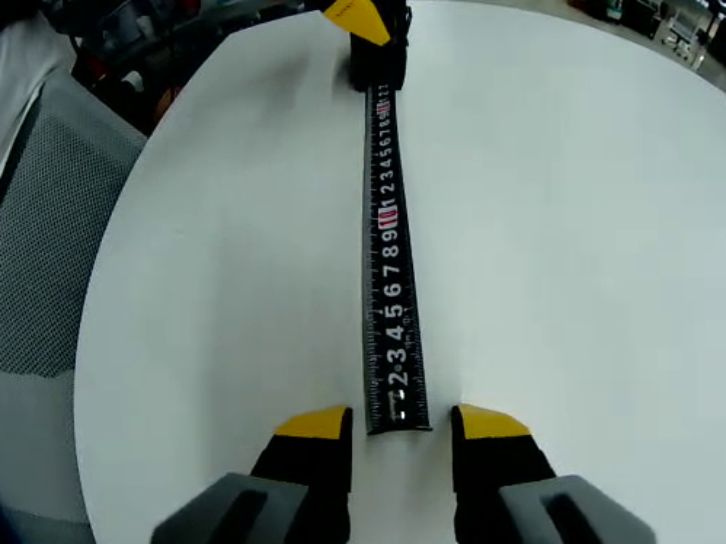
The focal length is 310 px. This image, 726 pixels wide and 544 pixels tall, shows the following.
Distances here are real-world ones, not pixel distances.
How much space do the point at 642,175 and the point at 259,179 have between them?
29.8 centimetres

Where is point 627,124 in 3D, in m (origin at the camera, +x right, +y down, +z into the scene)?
(0.249, -0.144, 0.188)

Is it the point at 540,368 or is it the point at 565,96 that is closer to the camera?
the point at 540,368

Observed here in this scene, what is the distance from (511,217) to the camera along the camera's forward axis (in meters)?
0.161

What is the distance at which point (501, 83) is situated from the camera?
217mm

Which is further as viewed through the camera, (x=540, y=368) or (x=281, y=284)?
(x=281, y=284)

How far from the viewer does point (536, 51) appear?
24.7 centimetres

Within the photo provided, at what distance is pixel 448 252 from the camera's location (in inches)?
6.20

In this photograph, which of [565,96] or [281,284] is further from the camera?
[565,96]

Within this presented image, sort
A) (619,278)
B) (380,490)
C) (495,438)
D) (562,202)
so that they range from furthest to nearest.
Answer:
1. (562,202)
2. (619,278)
3. (380,490)
4. (495,438)

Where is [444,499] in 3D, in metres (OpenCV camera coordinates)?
(0.032, 0.104, 0.109)

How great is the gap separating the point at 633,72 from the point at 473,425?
501 millimetres

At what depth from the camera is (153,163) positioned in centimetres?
23.3

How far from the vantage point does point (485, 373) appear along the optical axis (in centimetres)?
13.0

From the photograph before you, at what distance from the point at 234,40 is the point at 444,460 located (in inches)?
21.72

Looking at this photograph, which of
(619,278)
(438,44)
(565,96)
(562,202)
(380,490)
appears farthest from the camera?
(438,44)

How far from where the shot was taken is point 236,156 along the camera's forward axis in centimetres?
21.2

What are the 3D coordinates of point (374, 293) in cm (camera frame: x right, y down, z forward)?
(0.5, 1.0, 14.1)

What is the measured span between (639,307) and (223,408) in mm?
241

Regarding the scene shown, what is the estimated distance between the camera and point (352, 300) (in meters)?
0.154

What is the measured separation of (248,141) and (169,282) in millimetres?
122

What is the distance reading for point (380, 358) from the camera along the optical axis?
12.7 centimetres

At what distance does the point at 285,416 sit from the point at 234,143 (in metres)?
0.203
